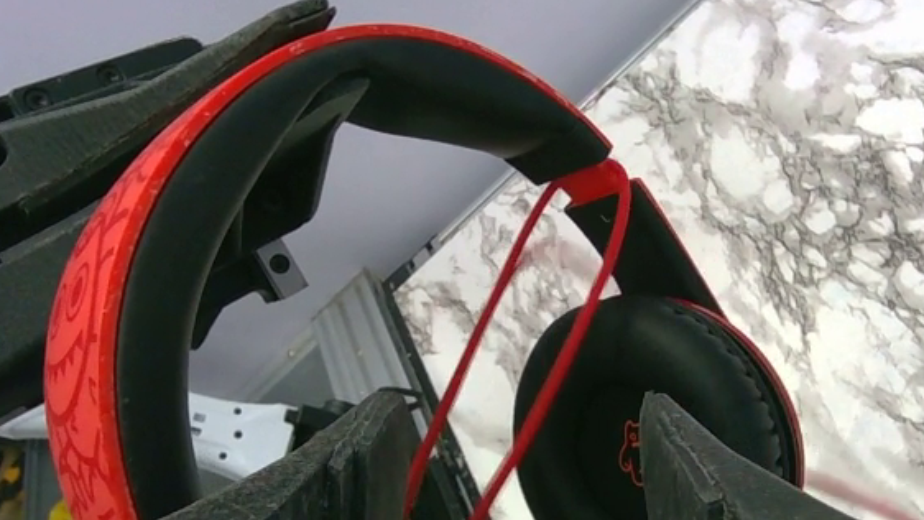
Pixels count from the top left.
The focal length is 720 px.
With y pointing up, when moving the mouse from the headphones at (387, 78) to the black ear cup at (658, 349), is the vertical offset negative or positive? Negative.
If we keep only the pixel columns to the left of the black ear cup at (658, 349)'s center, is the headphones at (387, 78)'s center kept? Yes.
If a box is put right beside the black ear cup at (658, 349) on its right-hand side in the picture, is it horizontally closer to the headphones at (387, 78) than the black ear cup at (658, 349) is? No.
